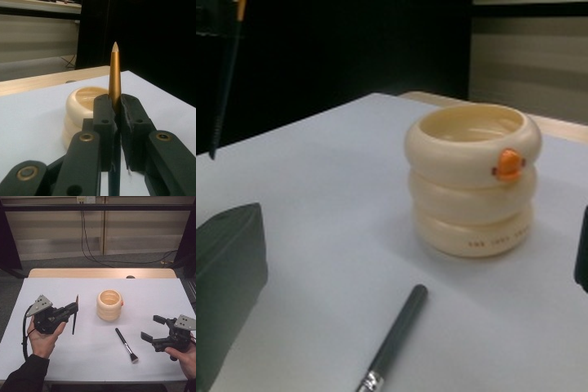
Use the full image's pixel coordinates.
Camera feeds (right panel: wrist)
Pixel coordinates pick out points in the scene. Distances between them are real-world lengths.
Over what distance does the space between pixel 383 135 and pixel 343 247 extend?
25.0cm

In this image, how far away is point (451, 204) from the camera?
256mm

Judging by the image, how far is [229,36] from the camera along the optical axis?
0.785 feet

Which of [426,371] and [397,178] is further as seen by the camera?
[397,178]

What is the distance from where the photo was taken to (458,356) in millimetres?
215

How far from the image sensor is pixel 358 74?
1059 mm

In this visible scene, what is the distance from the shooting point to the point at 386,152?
47.2cm

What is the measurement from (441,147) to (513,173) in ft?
0.17

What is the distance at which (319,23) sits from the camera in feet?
3.02

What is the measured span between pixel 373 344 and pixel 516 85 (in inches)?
65.22

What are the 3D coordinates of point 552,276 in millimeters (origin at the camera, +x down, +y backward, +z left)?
(59, -259, -117)

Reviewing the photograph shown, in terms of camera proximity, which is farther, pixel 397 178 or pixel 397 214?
pixel 397 178

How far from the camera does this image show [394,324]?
0.23m

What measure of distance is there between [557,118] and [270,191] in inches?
58.69

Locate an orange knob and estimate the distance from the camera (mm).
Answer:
(510, 164), 232 mm

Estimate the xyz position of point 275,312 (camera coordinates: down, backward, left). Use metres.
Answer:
(0.086, -0.260, 0.086)

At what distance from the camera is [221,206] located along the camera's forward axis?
0.40 metres

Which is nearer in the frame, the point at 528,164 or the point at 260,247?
the point at 260,247
